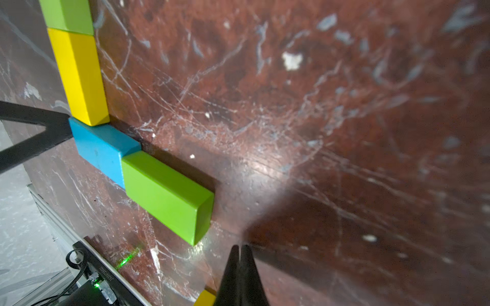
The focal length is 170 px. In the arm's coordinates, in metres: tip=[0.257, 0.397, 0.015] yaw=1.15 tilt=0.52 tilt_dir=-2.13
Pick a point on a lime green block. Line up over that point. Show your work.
Lime green block: at (177, 201)
Going straight down, the gripper lands at: (244, 245)
Gap right in the picture ≈ -0.031 m
Gap up in the picture ≈ 0.028 m
Picture right, in the arm's axes = (cos(yaw), sin(yaw)) = (cos(1.15), sin(1.15)) = (0.408, 0.913)
Picture up, in the arm's axes = (-sin(yaw), cos(yaw)) = (-0.913, 0.408)
Move = gap right × picture right + gap up × picture up = -0.031 × (0.408, 0.913) + 0.028 × (-0.913, 0.408) = (-0.038, -0.017) m
Target = tip + move = (0.257, 0.397) + (-0.038, -0.017) = (0.219, 0.380) m
Distance to move = √((-0.038)² + (-0.017)²) = 0.042 m
Lined up already (within 0.02 m)? 0.042 ≥ 0.02, so no
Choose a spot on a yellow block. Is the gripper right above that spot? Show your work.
Yellow block: at (74, 46)
Going straight down, the gripper lands at: (244, 245)
Gap right in the picture ≈ -0.099 m
Gap up in the picture ≈ 0.098 m
Picture right, in the arm's axes = (cos(yaw), sin(yaw)) = (cos(1.15), sin(1.15)) = (0.408, 0.913)
Picture up, in the arm's axes = (-sin(yaw), cos(yaw)) = (-0.913, 0.408)
Move = gap right × picture right + gap up × picture up = -0.099 × (0.408, 0.913) + 0.098 × (-0.913, 0.408) = (-0.130, -0.050) m
Target = tip + move = (0.257, 0.397) + (-0.130, -0.050) = (0.127, 0.347) m
Distance to move = √((-0.130)² + (-0.050)²) = 0.139 m
Lined up (within 0.02 m)? 0.139 ≥ 0.02, so no
